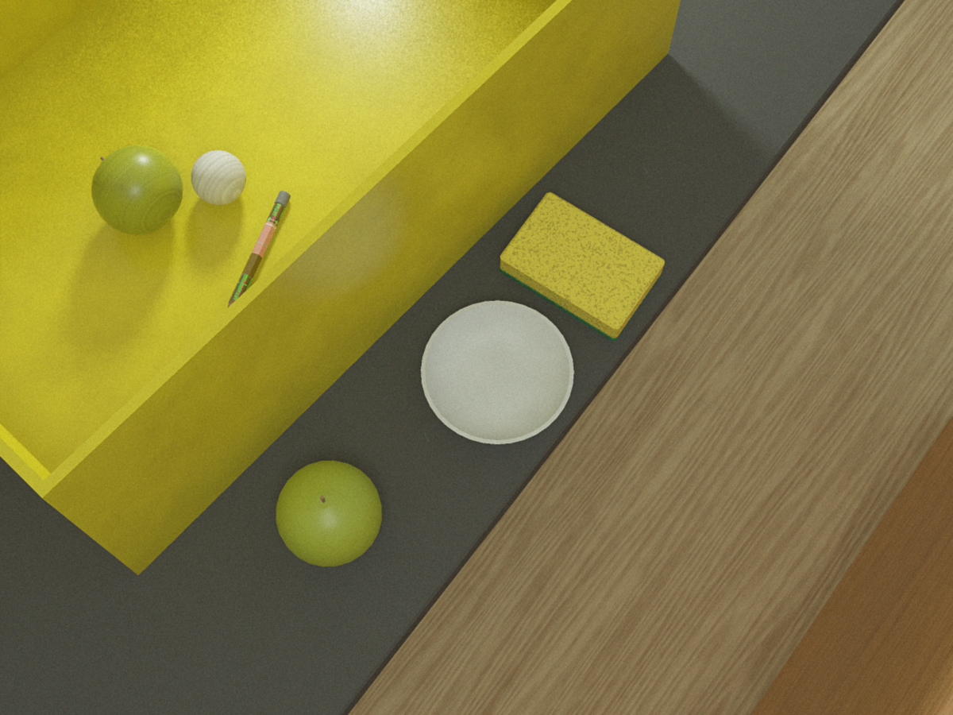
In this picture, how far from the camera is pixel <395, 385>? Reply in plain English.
0.989 meters.
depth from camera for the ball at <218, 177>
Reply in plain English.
Estimated at 1.005 meters.
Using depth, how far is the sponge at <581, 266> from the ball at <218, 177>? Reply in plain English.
It comes to 0.289 meters.
